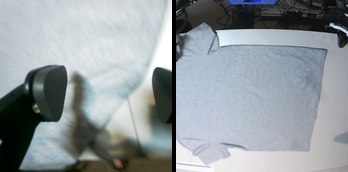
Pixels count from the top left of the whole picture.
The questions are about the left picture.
**Question:** What is the distance between the camera and point (40,44)?
1) 10 cm
2) 16 cm
**Answer:** 2)

**Question:** Estimate the camera's range to the blurred T-shirt seen at (62,43).
1) 66 cm
2) 31 cm
3) 14 cm
4) 7 cm
**Answer:** 3)

**Question:** Of point (167,127) and point (12,101), which is a longer way from the camera?
1) point (167,127)
2) point (12,101)
**Answer:** 1)

